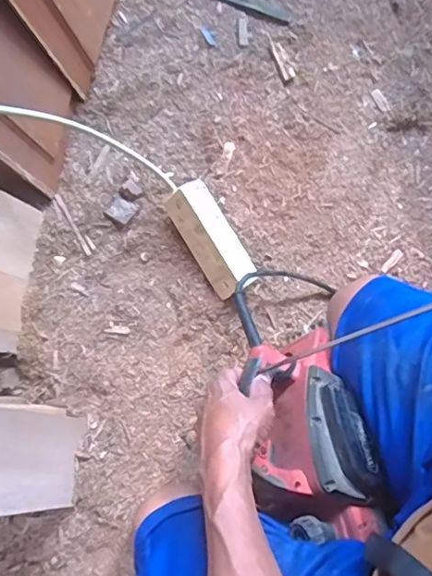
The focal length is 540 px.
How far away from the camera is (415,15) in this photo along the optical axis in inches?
33.38

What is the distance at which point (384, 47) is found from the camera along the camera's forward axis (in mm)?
845

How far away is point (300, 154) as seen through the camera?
0.787 metres

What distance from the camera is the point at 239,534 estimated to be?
443mm

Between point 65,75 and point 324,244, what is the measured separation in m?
0.433

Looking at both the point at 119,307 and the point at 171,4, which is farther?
the point at 171,4

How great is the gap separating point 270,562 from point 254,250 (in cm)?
40.0

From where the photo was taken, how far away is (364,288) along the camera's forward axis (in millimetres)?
643

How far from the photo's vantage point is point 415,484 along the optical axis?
52.9 centimetres

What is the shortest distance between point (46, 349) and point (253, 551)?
1.315ft

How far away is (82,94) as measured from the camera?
77.4 cm

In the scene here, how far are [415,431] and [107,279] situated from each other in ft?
1.415

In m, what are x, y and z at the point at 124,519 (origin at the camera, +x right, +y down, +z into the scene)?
(-0.112, 0.282, 0.665)

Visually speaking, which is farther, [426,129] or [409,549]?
[426,129]

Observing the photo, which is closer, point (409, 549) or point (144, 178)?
point (409, 549)

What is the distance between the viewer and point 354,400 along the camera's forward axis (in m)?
0.597

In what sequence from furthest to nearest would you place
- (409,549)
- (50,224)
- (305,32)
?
(305,32) > (50,224) > (409,549)

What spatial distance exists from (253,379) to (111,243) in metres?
0.288

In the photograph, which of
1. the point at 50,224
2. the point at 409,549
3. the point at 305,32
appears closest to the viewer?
the point at 409,549

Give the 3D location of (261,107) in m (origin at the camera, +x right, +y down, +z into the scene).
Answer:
(0.068, -0.271, 0.799)

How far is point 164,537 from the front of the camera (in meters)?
0.569

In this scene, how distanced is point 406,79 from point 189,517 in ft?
2.343

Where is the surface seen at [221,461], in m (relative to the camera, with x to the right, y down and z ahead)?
(0.005, 0.156, 0.488)
